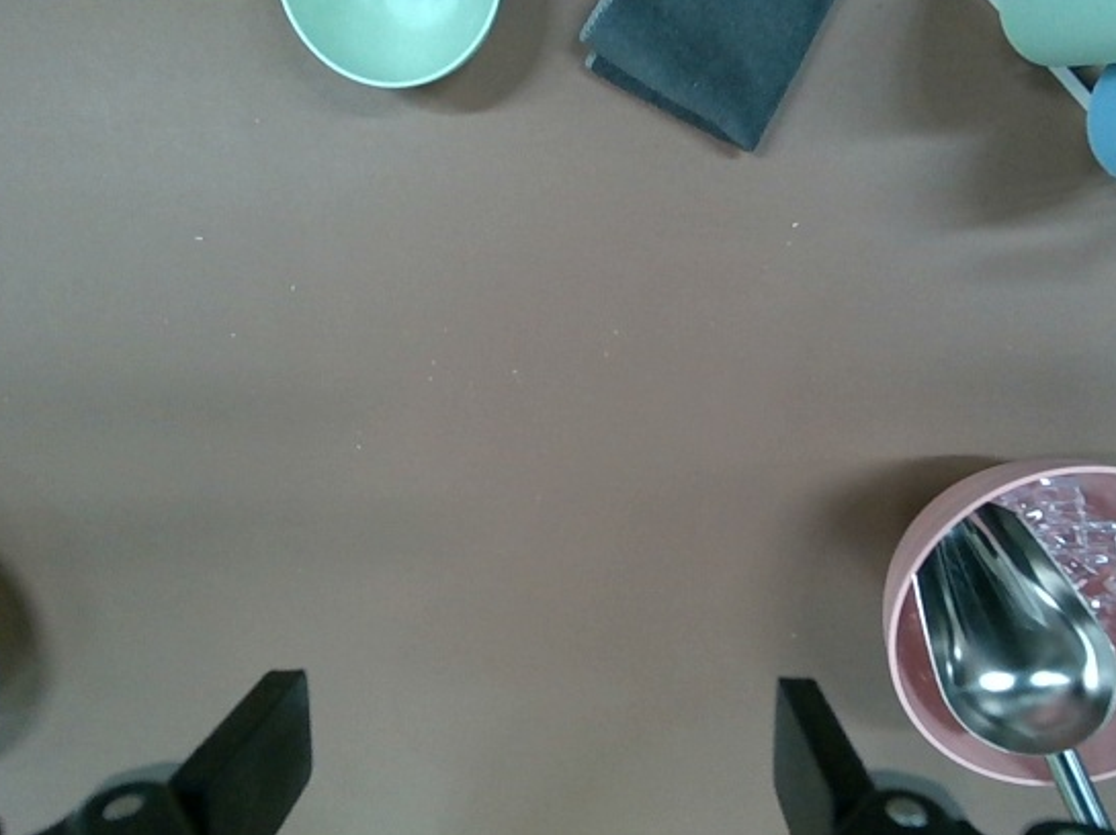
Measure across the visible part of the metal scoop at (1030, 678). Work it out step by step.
Real size ≈ 9.7 cm
Edges: (966, 729), (1100, 624)
Size in pixels = sqrt((1100 - 966)^2 + (729 - 624)^2) = 170 px
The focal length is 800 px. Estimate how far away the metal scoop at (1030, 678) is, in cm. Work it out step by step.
Depth = focal length * real size / size in pixels = 800 * 9.7 / 170 = 45.6 cm
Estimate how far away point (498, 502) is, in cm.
53.1
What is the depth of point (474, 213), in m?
0.485
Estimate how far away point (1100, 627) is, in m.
0.448
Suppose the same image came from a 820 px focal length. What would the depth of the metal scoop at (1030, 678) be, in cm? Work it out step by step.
Depth = focal length * real size / size in pixels = 820 * 9.7 / 170 = 46.8 cm
